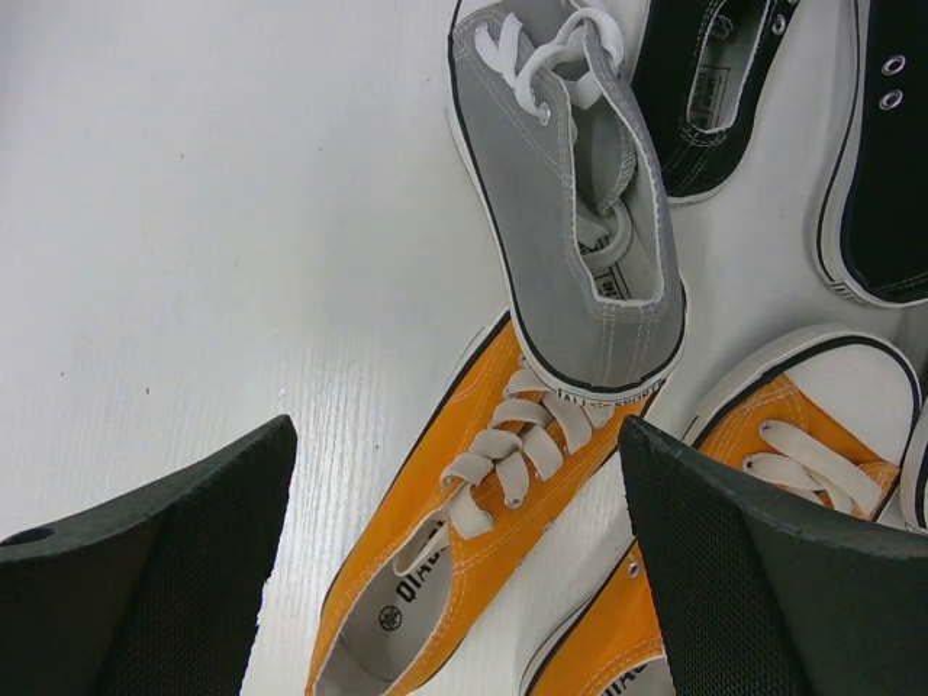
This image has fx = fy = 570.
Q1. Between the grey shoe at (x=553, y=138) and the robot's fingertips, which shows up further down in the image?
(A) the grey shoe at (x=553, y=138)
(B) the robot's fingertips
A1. (B)

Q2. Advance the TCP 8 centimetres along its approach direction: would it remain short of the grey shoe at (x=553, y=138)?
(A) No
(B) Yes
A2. (B)

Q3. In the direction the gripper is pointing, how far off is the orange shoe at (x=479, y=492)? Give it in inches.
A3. 1.0 inches.

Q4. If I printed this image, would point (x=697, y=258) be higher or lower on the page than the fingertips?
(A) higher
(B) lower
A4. (A)

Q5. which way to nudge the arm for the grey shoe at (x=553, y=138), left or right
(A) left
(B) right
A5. (B)

